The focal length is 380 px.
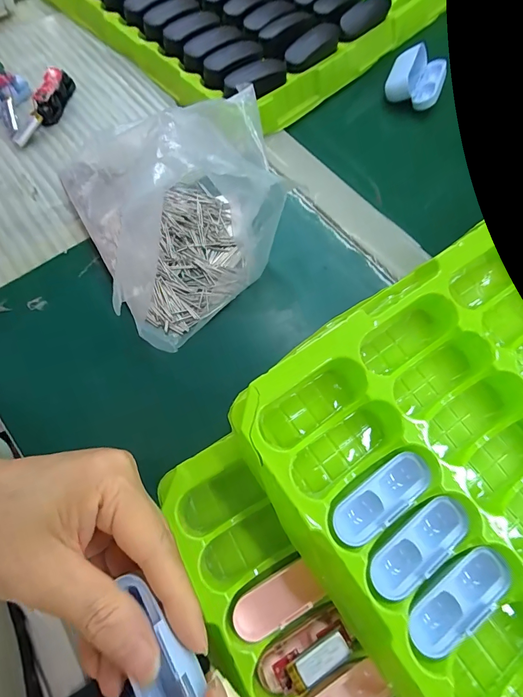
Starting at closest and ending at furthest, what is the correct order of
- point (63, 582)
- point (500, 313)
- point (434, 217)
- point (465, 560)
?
point (63, 582), point (465, 560), point (500, 313), point (434, 217)

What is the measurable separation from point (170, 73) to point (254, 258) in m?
0.213

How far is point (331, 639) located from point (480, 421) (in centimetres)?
15.9

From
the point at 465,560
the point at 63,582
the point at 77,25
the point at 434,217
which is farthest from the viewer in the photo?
the point at 77,25

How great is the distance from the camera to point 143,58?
380 mm

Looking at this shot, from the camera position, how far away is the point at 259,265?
301 millimetres

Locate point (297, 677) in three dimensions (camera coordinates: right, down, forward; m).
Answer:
(0.019, 0.169, 0.196)

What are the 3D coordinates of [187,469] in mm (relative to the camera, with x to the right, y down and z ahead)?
(-45, 73, 229)

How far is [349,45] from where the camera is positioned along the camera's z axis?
0.382m

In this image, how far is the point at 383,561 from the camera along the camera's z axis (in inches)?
8.00

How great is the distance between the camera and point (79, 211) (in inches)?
12.73

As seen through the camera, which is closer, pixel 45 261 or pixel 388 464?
pixel 388 464

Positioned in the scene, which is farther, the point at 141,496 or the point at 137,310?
the point at 137,310

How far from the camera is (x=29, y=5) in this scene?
1.427 ft

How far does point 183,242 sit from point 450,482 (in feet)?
0.847

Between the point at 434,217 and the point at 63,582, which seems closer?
the point at 63,582

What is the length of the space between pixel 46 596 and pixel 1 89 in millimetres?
438

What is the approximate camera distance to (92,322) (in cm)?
31.8

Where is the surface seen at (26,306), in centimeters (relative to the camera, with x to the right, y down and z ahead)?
(-18.5, -3.3, 29.9)

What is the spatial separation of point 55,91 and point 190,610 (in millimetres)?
441

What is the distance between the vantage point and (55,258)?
1.039 feet

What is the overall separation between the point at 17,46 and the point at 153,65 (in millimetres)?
165

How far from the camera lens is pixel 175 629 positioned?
15.3 centimetres
